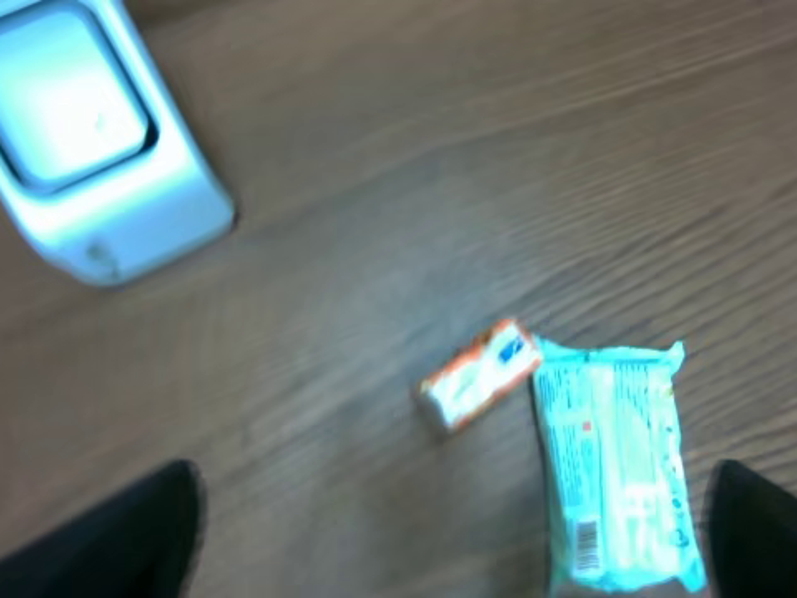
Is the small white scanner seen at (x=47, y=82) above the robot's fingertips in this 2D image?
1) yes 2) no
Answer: 1
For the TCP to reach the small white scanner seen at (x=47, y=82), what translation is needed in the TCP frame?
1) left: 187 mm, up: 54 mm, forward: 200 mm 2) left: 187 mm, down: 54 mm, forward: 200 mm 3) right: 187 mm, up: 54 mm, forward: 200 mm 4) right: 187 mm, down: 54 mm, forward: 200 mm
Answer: 1
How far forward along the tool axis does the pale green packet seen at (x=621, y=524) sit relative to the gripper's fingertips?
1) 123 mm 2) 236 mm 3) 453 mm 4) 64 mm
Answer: 1
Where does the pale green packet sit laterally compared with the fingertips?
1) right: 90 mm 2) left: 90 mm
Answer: 1
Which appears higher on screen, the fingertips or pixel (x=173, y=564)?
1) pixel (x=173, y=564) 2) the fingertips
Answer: 2
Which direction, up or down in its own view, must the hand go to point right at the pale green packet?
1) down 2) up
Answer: 1
